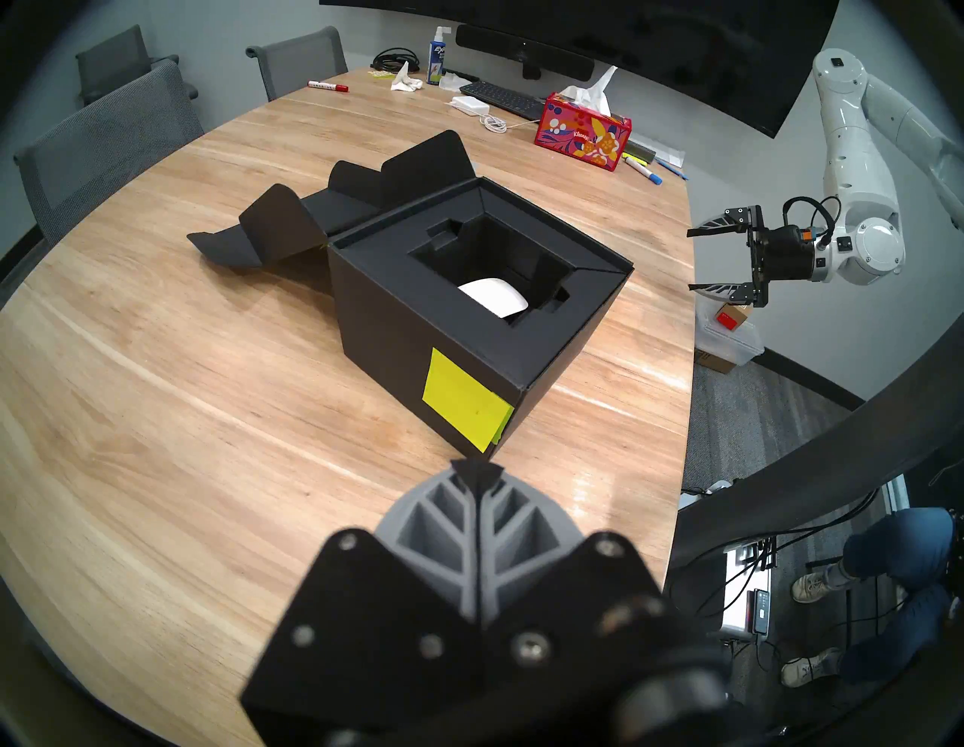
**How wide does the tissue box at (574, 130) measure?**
122 millimeters

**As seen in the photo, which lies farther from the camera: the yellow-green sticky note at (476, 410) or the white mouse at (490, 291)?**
The white mouse

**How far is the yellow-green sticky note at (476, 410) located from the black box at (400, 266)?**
144 millimeters

